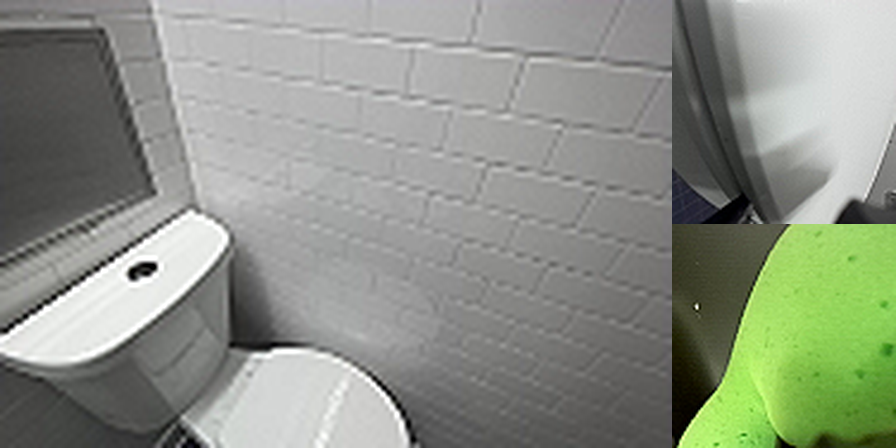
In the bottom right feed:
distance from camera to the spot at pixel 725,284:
0.178 m.
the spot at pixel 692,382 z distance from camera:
0.171 m.
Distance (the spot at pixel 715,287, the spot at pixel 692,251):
0.041 m.
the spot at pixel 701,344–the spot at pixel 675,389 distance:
0.043 m.
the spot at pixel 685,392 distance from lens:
0.164 m.
